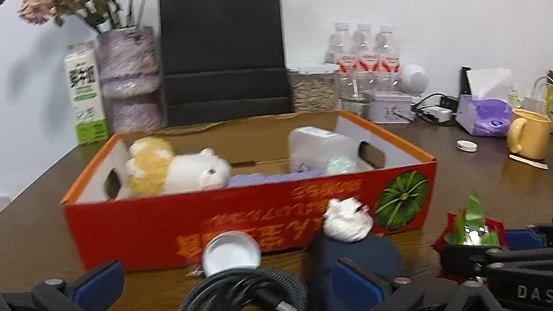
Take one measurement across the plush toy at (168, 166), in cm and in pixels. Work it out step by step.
True span ≈ 12.1 cm
Edge pixels: (126, 166), (229, 166)
Apparent span = 229 − 126 = 103 px
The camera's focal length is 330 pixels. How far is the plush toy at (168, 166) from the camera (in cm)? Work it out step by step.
Depth = focal length × true span ÷ apparent span = 330 × 12.1 ÷ 103 = 38.8 cm
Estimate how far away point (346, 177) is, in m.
0.250
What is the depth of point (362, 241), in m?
0.224
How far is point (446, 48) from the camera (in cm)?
71.8
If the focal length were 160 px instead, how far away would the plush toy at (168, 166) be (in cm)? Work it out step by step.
Depth = focal length × true span ÷ apparent span = 160 × 12.1 ÷ 103 = 18.8 cm
